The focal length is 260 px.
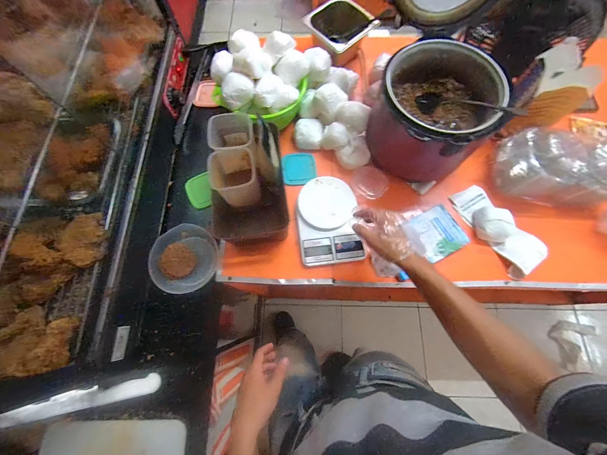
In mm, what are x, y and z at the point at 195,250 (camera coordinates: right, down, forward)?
(-257, 54, 614)

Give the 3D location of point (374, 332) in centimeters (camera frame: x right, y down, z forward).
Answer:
(35.7, 53.0, 130.3)

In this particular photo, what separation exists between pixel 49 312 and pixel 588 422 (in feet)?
2.486

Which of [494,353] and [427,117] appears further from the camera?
[427,117]

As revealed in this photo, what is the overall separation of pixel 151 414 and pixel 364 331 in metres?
1.011

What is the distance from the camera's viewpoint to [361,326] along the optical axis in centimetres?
132.4

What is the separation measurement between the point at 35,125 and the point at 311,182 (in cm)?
50.5

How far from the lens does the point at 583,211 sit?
68.3 centimetres

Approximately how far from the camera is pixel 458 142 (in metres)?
0.507

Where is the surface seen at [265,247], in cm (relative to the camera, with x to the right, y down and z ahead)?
(-9.6, 4.9, 64.6)

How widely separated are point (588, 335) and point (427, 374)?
92.4 cm

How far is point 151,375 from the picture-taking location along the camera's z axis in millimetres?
552

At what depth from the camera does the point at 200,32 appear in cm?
203.5

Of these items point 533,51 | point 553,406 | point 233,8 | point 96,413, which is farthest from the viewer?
point 233,8

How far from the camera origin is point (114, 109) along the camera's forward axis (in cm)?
58.8

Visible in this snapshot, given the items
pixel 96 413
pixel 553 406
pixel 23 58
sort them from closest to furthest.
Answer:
pixel 553 406
pixel 23 58
pixel 96 413

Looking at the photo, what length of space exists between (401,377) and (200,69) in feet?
3.229

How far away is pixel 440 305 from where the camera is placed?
0.397 meters

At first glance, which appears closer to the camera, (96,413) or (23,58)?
(23,58)

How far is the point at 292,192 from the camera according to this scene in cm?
67.8

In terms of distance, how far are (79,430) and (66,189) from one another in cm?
49.4

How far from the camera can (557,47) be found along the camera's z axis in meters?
0.614

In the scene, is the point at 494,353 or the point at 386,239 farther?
the point at 386,239
